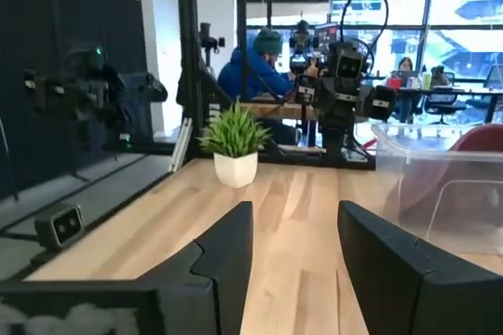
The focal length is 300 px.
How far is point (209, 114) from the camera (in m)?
0.802
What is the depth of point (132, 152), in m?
0.862
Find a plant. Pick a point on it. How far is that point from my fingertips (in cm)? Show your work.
Where the fingertips would meet: at (302, 219), depth ≈ 10.9 cm
Plant: at (235, 136), depth ≈ 59.6 cm
Ahead = object depth − fingertip depth = 59.6 − 10.9 = 48.7 cm
Right of the fingertips ≈ -8.5 cm
Down from the fingertips ≈ -8.1 cm
Total distance = √(ahead² + right² + down²) = √(48.7² + (-8.5)² + (-8.1)²) = 50.1 cm
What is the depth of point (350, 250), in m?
0.093
